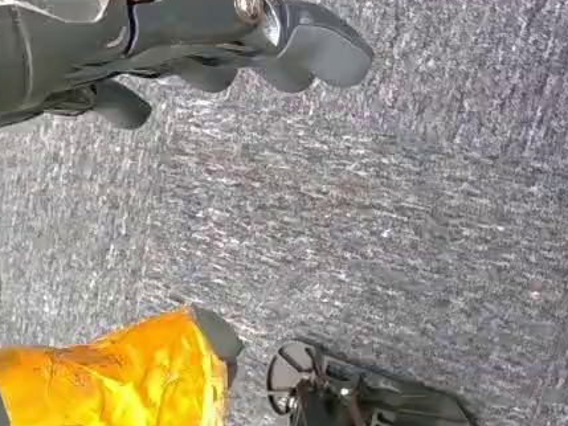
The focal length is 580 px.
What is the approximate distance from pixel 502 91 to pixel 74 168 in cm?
47.4

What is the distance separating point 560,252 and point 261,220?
261 mm

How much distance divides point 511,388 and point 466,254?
114 millimetres

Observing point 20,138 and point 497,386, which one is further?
point 20,138

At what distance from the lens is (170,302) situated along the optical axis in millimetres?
633

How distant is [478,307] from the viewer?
49.7 centimetres

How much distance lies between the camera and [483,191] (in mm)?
496

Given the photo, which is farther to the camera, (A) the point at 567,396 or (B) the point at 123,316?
(B) the point at 123,316

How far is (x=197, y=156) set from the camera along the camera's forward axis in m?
0.611

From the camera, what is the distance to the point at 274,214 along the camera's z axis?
0.575 m

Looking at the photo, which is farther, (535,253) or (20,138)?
(20,138)

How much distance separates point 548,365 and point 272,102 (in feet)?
1.095

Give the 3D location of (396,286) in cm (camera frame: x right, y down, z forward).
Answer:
(9.8, 6.6, 52.6)

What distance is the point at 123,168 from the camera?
654 millimetres

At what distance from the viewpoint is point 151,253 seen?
2.100ft

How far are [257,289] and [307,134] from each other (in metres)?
0.162

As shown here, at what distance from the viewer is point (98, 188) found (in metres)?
0.670

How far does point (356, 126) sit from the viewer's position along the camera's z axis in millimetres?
540

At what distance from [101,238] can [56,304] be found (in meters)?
0.119

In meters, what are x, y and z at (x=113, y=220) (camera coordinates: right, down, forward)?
(-0.203, 0.008, 0.662)

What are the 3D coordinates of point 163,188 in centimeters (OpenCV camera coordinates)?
(-13.5, -2.7, 63.0)
